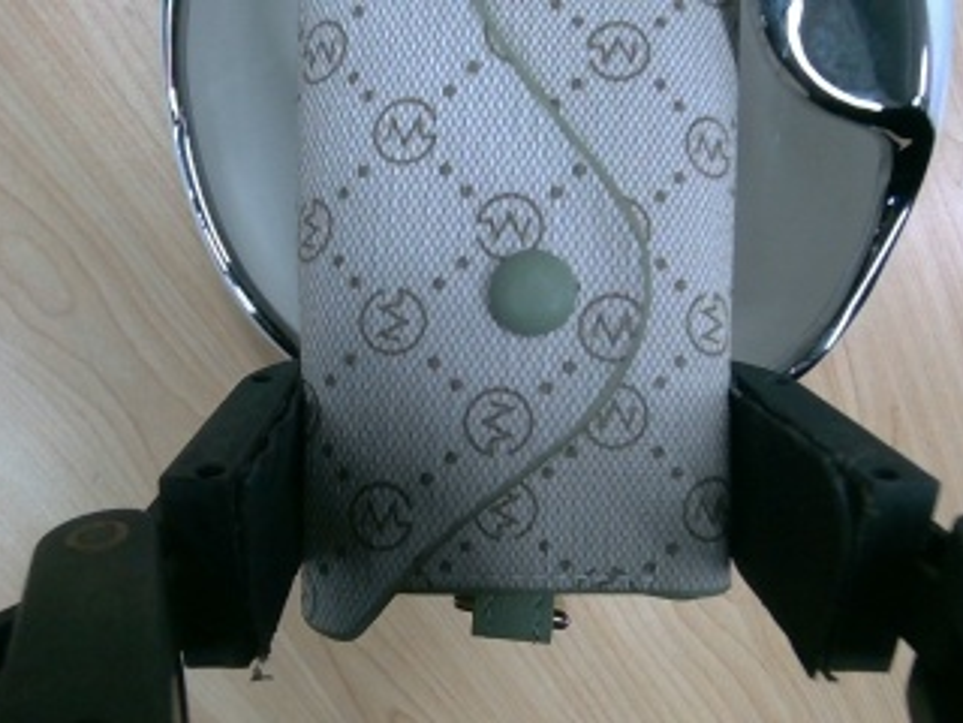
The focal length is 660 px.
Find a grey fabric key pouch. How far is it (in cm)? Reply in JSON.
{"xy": [519, 128], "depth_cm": 7.7}
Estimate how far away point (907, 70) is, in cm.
8.9
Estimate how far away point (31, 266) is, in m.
0.173
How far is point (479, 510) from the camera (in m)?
0.081
